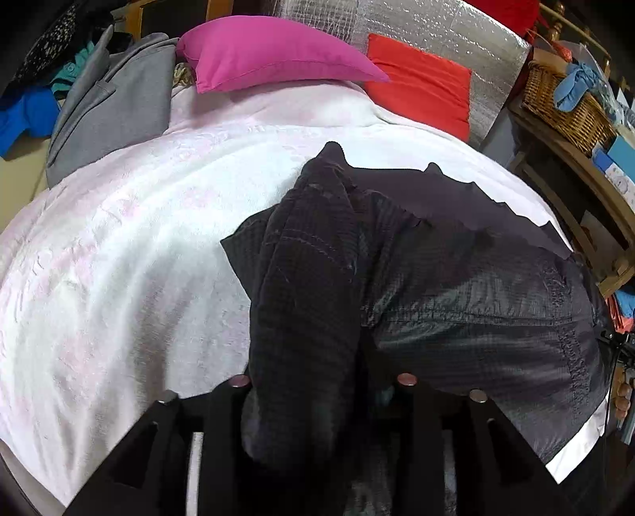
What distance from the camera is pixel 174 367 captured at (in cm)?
11.6

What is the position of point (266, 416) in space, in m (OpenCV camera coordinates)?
(-0.017, 0.048, 0.070)

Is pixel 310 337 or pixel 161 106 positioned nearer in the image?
pixel 310 337

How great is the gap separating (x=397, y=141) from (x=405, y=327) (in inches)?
15.57

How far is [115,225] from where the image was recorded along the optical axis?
0.544 ft

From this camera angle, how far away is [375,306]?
132mm

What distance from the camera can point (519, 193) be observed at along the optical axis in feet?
1.398

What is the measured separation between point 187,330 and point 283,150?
24.9 cm

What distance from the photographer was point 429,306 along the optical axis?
13.2cm

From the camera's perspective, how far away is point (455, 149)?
1.478 ft

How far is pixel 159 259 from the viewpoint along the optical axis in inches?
6.07

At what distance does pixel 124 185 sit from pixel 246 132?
197 mm

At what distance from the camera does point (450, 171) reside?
36.2 cm

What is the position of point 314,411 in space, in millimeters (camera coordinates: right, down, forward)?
(-1, 47, 74)

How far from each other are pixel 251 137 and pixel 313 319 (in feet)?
1.021

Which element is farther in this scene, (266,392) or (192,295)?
(192,295)

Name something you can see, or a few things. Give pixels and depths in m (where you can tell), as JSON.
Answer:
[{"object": "silver sheet", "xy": [436, 24]}, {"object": "wicker basket", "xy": [543, 90]}, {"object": "white bedcover", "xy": [118, 278], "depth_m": 0.139}, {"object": "red cushion", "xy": [420, 83], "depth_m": 0.539}, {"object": "pink pillow", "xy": [270, 55]}, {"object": "grey garment", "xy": [111, 99]}]

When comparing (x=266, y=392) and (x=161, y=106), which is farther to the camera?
(x=161, y=106)
